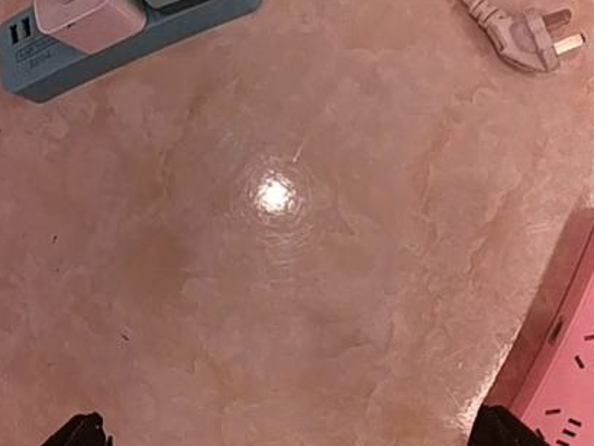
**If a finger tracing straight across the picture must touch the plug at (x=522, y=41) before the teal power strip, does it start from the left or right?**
right

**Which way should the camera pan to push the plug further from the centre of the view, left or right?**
left

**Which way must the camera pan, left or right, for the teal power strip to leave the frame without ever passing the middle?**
right

